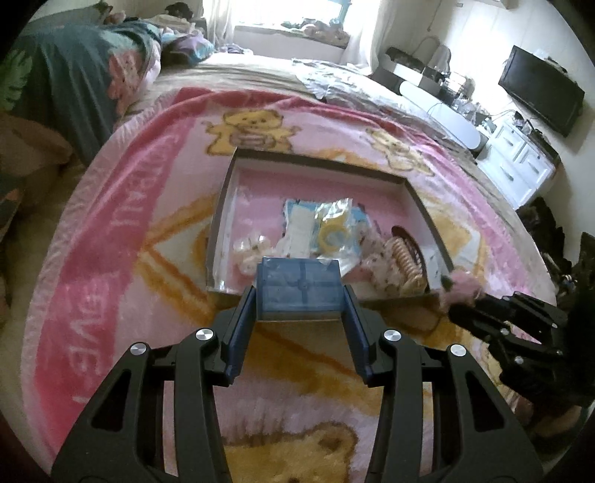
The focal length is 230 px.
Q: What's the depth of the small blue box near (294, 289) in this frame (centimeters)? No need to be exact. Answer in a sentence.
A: It's 11 centimeters away.
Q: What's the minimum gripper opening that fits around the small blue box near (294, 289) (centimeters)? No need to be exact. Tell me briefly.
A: Close to 4 centimeters.
